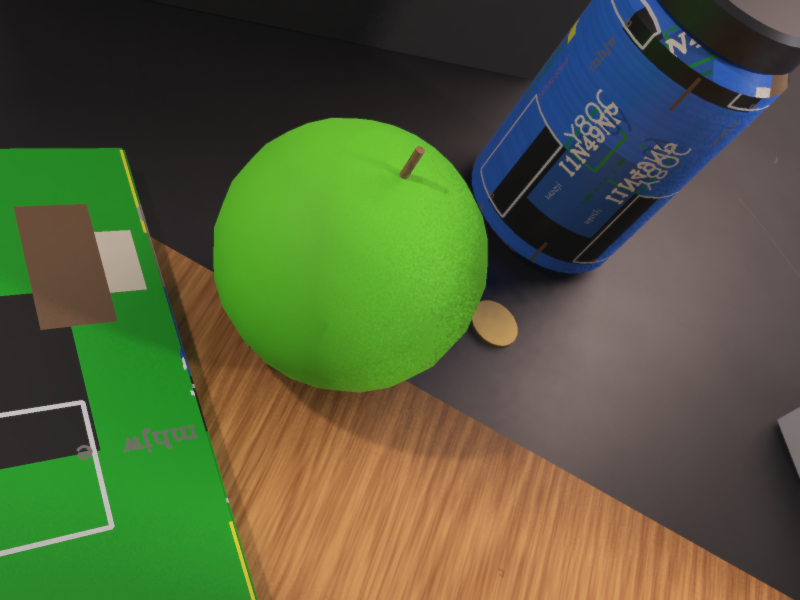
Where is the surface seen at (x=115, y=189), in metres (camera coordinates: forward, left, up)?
(0.259, 0.087, 0.034)

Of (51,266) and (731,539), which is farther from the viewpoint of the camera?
(731,539)

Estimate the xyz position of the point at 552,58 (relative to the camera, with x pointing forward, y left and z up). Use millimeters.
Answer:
(300, -54, 85)

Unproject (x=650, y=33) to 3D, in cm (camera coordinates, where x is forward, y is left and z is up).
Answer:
(25.6, -7.5, 8.0)

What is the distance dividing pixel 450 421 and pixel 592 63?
0.409ft

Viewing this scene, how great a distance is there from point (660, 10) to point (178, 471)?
0.193 meters

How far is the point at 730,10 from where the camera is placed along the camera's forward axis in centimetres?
24.2

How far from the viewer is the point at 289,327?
0.217m

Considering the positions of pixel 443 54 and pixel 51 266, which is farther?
pixel 443 54

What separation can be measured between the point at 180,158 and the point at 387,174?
0.102 m

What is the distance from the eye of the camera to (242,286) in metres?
0.221

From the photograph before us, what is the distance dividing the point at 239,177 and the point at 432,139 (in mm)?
136

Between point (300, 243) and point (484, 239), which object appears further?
point (484, 239)

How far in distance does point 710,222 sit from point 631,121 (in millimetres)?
153

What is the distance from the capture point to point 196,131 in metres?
0.299

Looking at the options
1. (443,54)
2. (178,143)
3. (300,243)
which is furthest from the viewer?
(443,54)

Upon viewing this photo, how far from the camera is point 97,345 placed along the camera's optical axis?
229 millimetres

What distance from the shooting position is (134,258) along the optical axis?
249 millimetres

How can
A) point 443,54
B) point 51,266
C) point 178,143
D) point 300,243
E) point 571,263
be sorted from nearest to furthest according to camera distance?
point 300,243, point 51,266, point 178,143, point 571,263, point 443,54

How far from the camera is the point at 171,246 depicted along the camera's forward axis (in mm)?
269

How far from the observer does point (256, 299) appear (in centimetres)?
21.8

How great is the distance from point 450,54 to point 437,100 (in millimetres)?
28

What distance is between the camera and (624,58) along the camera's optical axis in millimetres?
265
